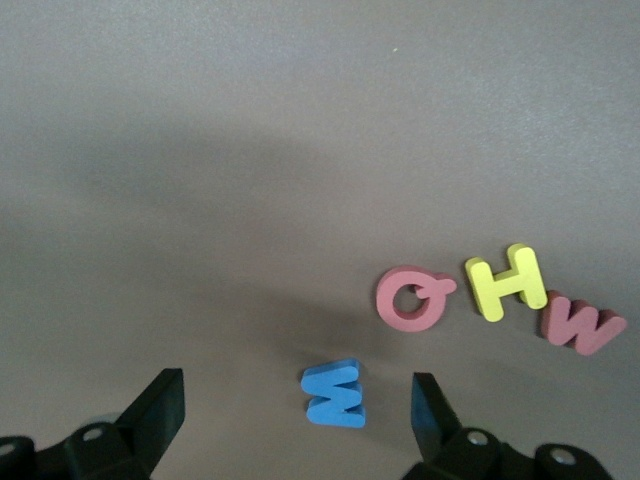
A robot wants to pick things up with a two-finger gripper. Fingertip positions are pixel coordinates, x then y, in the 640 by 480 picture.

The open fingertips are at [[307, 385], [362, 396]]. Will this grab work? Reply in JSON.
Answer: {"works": false, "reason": "too_narrow"}

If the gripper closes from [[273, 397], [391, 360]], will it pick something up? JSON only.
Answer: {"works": true}

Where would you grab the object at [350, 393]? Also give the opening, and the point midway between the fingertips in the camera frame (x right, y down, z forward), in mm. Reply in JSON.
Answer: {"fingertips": [[286, 393], [382, 388]], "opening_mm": 52, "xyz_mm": [6, 80, 210]}

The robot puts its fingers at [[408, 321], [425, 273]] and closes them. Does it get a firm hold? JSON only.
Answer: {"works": false, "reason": "too_narrow"}

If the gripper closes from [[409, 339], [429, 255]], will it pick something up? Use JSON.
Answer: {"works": true}

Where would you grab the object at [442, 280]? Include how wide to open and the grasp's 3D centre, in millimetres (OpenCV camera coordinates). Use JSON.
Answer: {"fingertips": [[390, 357], [442, 230]], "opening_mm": 71, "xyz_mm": [45, 26, 191]}

